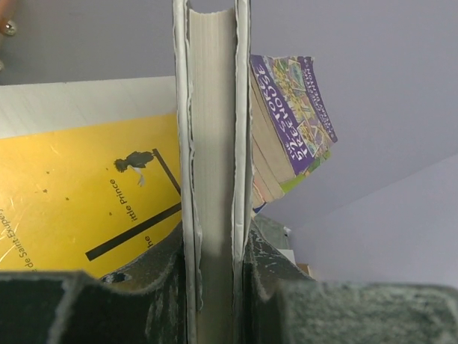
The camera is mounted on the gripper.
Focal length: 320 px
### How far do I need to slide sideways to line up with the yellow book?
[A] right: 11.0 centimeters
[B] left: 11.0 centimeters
B

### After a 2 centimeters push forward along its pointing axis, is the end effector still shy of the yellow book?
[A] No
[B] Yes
B

